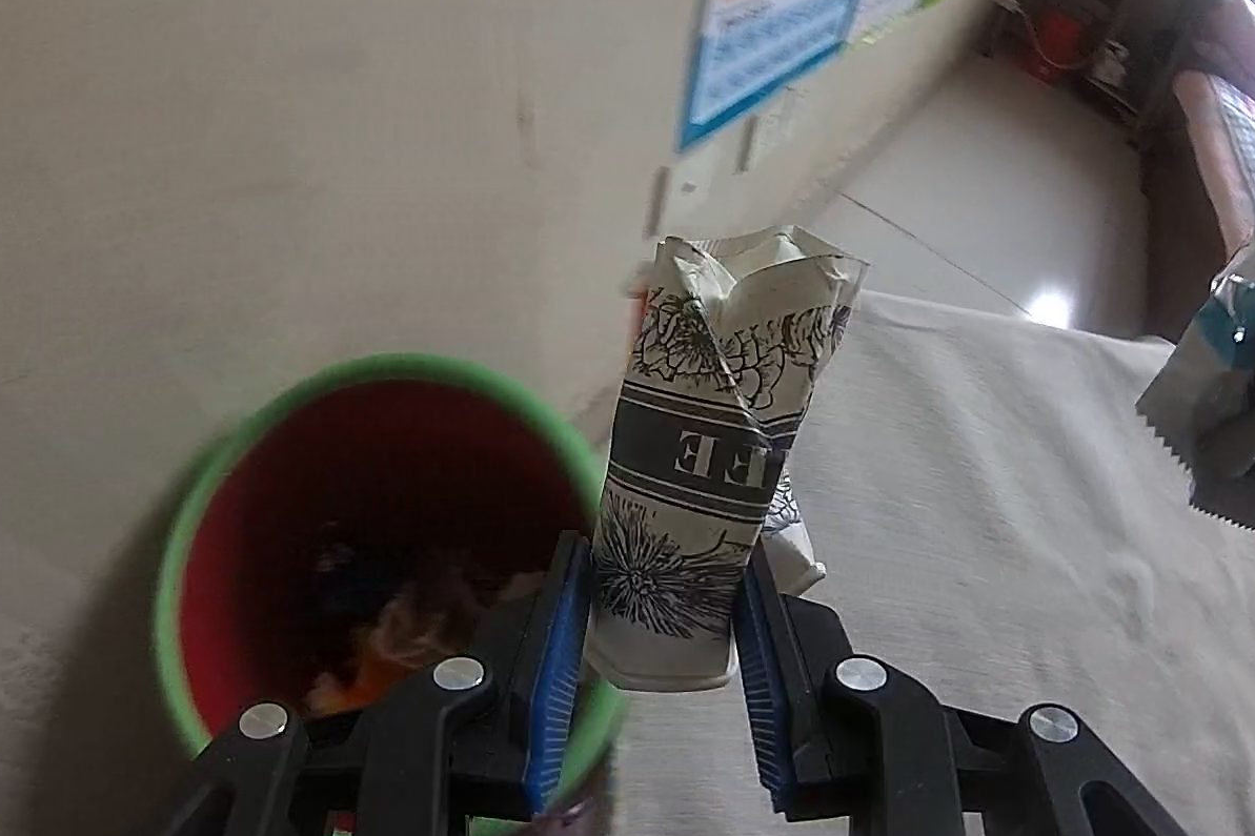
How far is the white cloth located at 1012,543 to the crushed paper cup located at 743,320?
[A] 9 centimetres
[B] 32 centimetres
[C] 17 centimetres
[B] 32 centimetres
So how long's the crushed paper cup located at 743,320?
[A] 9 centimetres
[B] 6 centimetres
[A] 9 centimetres
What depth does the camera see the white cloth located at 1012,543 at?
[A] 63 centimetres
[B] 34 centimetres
[B] 34 centimetres
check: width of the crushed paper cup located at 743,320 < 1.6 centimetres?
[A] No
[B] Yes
[A] No
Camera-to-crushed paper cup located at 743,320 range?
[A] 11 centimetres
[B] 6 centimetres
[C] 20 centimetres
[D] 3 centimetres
[A] 11 centimetres
